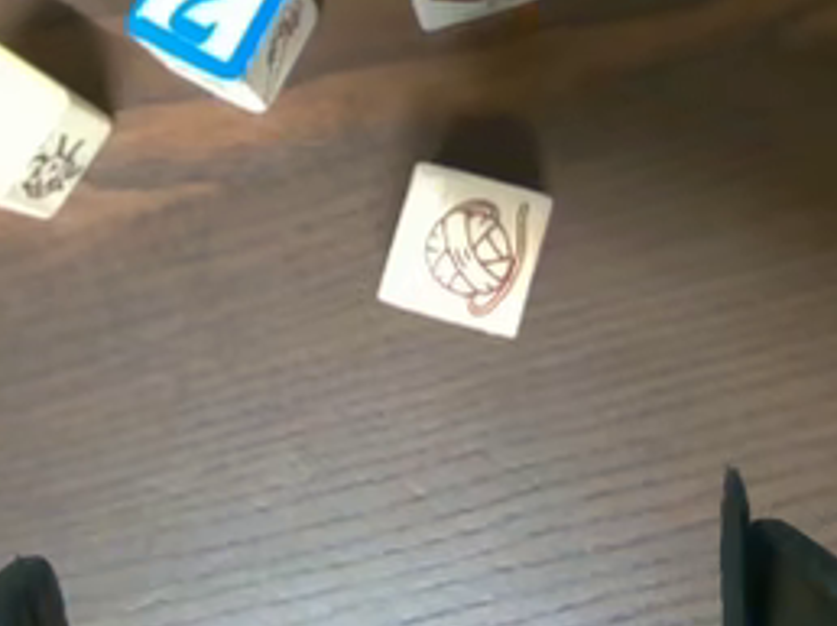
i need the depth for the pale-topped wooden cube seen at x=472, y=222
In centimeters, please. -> It's roughly 22.1cm from the lens.
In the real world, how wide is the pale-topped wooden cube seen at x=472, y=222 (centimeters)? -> Just about 3.0cm.
